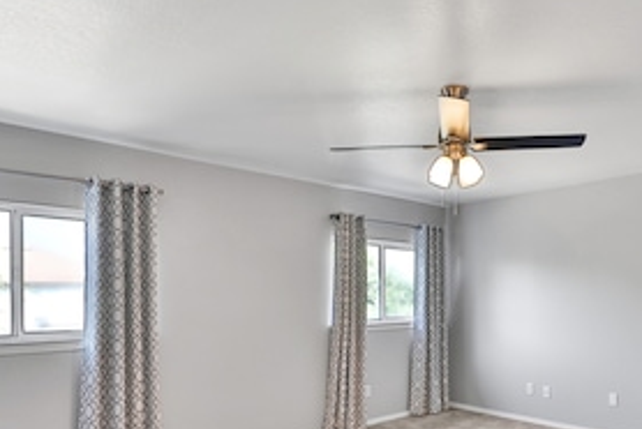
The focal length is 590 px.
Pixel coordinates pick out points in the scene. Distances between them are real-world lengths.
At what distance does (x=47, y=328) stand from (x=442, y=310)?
150 inches

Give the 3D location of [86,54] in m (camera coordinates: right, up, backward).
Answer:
(-1.02, 0.69, -2.99)

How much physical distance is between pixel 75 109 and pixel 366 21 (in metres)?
2.09

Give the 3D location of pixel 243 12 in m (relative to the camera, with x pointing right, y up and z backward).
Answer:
(-0.27, 0.76, -2.50)

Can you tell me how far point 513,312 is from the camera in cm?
582

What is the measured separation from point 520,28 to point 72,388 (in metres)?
3.56

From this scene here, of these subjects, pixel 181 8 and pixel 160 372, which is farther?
pixel 160 372

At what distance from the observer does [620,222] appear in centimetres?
497

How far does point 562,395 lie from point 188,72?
14.3ft

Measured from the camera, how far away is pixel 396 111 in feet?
11.7

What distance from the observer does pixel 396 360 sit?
19.6ft

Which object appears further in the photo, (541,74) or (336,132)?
(336,132)

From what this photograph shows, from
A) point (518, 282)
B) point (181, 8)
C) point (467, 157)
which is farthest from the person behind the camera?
point (518, 282)

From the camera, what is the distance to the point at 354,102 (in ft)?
11.3

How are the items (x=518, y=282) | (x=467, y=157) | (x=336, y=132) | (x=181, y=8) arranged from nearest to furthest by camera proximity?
(x=181, y=8)
(x=467, y=157)
(x=336, y=132)
(x=518, y=282)

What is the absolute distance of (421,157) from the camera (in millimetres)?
4548

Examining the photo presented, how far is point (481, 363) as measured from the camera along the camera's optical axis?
6.08 meters

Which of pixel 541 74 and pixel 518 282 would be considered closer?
pixel 541 74

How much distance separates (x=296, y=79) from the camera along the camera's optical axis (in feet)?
10.4

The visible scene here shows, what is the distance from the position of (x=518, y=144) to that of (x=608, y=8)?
86 cm

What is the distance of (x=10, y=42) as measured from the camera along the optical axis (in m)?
2.89

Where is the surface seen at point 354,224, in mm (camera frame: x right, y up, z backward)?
(367, -131, -5655)

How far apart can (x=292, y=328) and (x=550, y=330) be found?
252cm
